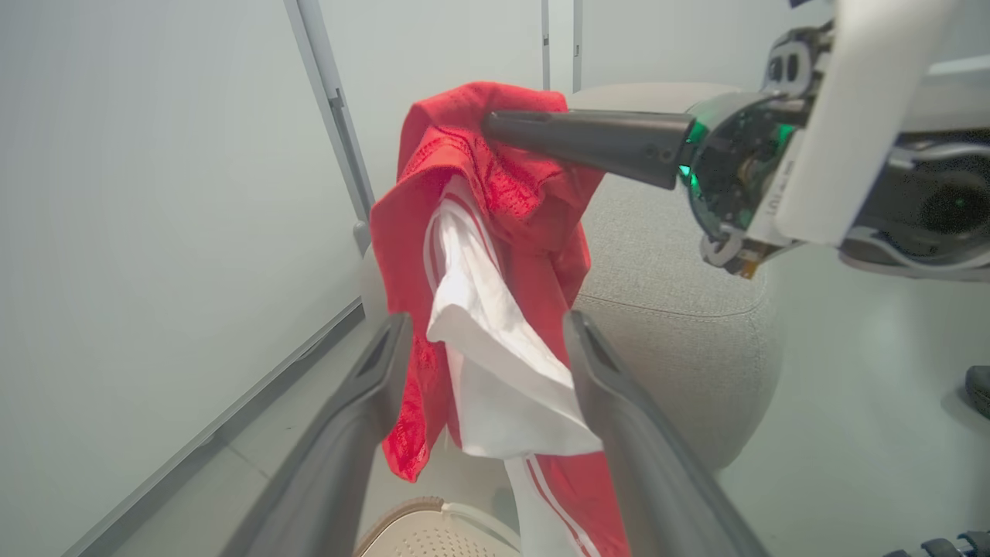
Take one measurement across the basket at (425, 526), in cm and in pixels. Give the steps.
Physical size ≈ 15.2 cm
Endpoints: (373, 526), (507, 526)
Size in the image = 507 − 373 = 134 px
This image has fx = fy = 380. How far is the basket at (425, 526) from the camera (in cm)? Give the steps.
Distance from the camera = focal length × physical size ÷ size in the image = 380 × 15.2 ÷ 134 = 43.1 cm
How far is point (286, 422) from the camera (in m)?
0.736
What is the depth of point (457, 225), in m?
0.153
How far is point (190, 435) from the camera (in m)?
0.622
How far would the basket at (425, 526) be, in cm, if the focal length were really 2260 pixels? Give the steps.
Distance from the camera = focal length × physical size ÷ size in the image = 2260 × 15.2 ÷ 134 = 256.4 cm
